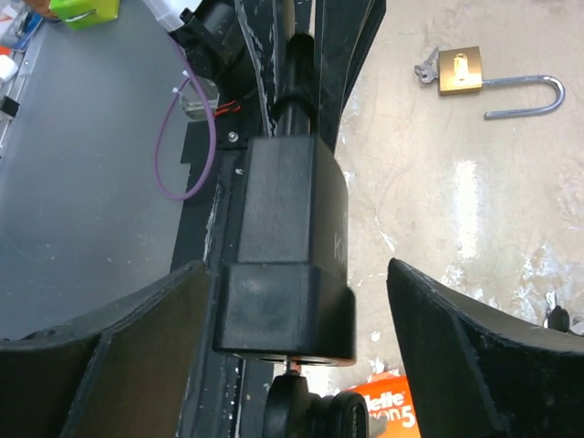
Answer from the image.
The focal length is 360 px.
To get my fingers lined up with the brass padlock at (x=459, y=66), which way and how far do I move sideways?
(A) 187mm left
(B) 187mm right
=> B
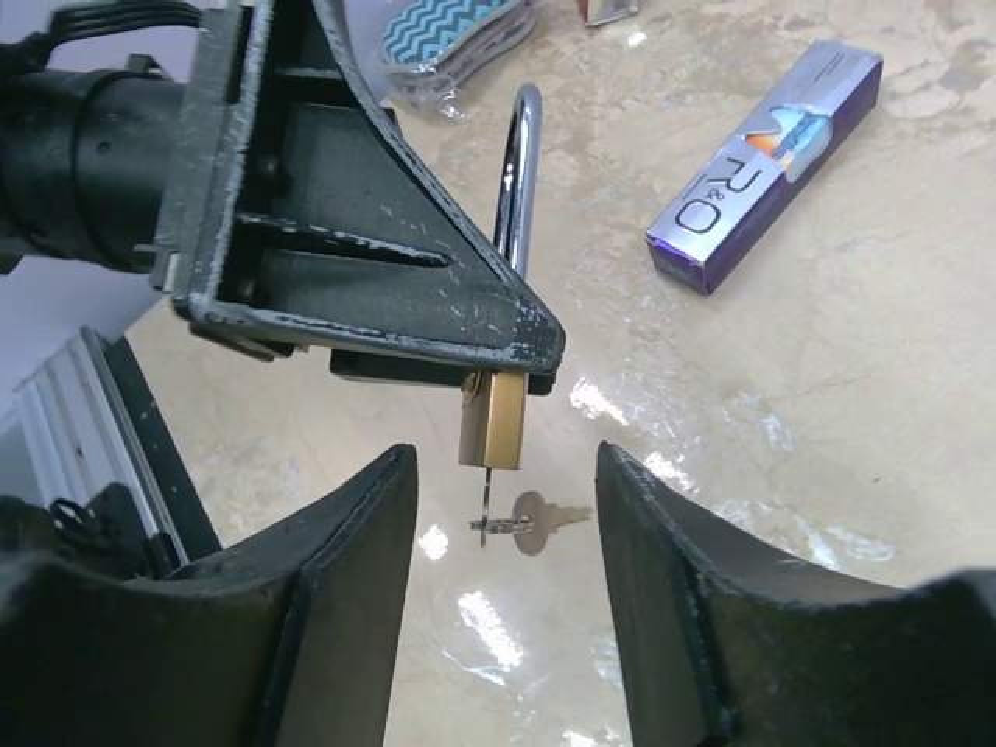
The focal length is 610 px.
To get my fingers lined up with the purple box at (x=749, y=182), which way and how far do I move sideways?
(A) 152mm left
(B) 152mm right
=> B
